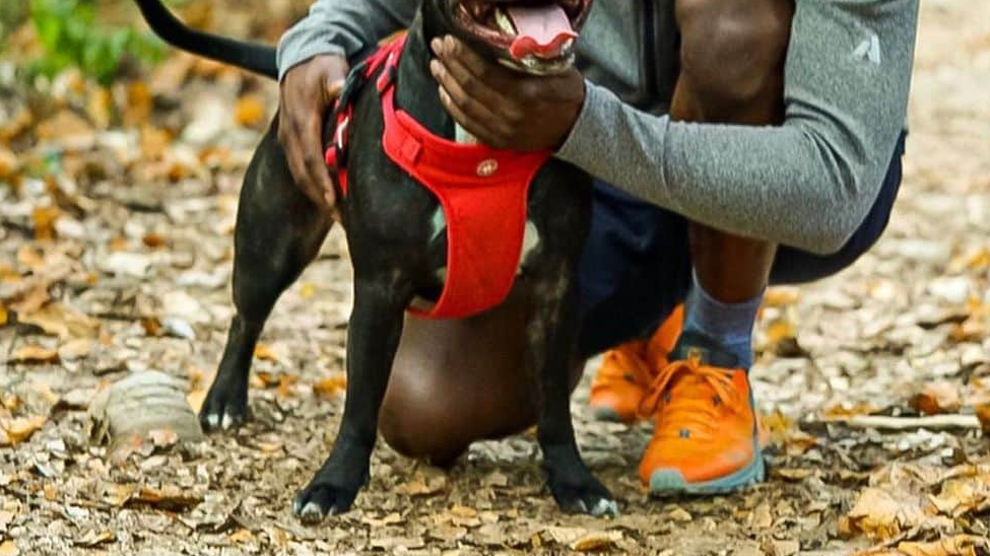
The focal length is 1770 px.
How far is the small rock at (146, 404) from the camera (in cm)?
359.8
